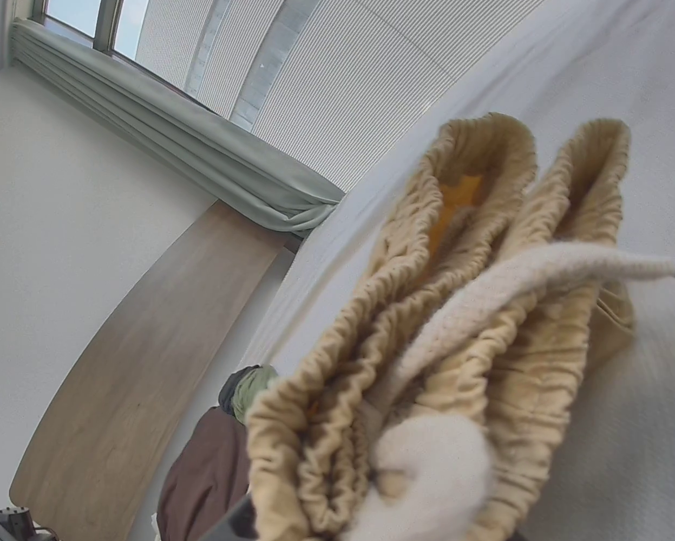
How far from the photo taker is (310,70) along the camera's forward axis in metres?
0.967

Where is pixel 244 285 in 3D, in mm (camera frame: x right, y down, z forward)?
(-383, 58, 1129)

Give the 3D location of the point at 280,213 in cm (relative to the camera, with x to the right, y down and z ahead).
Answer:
(-25.6, -25.1, 123.3)

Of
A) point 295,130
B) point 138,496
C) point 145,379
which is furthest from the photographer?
point 295,130

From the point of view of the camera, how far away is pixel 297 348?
44.9 centimetres

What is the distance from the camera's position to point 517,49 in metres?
0.399

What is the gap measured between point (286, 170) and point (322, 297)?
0.859 metres

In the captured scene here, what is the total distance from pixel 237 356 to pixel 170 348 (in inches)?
9.51

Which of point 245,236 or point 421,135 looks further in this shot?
point 245,236

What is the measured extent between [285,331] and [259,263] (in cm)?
73.0

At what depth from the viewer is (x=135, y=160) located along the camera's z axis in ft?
3.957

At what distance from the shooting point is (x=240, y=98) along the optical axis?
1109 millimetres

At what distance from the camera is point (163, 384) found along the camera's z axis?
790 mm

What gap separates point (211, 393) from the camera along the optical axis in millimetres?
873

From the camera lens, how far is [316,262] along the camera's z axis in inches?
29.94

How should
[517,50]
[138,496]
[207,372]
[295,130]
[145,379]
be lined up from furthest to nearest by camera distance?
[295,130]
[207,372]
[145,379]
[138,496]
[517,50]

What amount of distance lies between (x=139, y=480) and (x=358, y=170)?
1.378 metres

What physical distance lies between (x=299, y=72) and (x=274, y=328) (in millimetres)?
966

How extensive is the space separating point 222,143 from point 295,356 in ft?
3.401

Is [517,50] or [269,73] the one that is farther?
[269,73]

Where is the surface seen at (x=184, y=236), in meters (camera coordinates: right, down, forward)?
(-0.643, -0.147, 1.109)

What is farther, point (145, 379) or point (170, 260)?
point (170, 260)

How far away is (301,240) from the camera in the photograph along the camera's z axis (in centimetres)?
141.2
